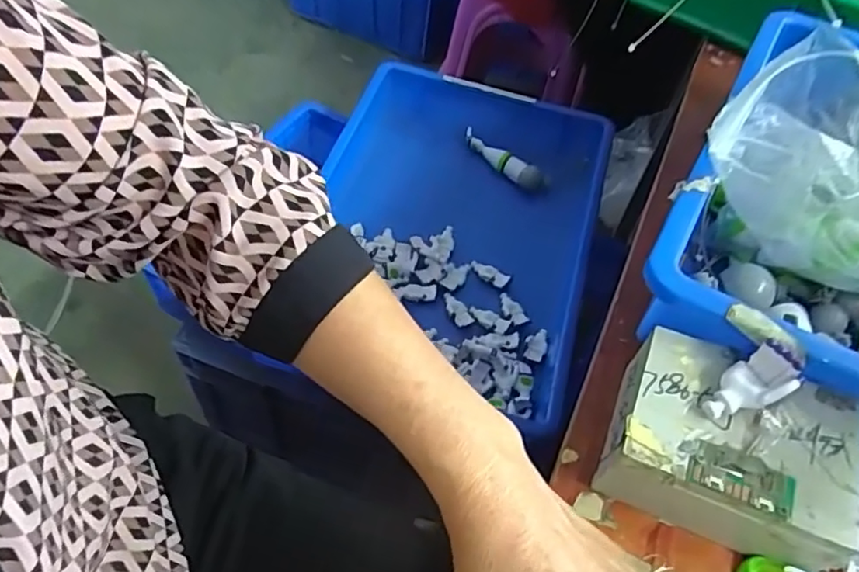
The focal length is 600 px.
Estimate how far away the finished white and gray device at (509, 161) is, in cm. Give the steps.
Opposite edges: (465, 141), (545, 188)
Real span ≈ 14.2 cm
Span in the image = √((545 - 465)² + (188 - 141)²) = 93 px
Distance from the camera = focal length · real span / span in the image = 600 · 14.2 / 93 = 91.6 cm
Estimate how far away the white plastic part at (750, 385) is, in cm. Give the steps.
Opposite edges: (707, 417), (790, 361)
Real span ≈ 5.4 cm
Span in the image = √((790 - 707)² + (417 - 361)²) = 100 px
Distance from the camera = focal length · real span / span in the image = 600 · 5.4 / 100 = 32.4 cm
